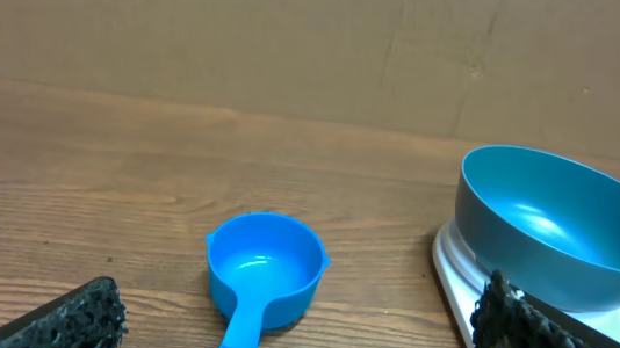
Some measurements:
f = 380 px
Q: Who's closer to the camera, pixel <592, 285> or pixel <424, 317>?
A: pixel <592, 285>
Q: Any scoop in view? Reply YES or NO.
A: YES
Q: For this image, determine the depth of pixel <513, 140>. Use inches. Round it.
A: 26 in
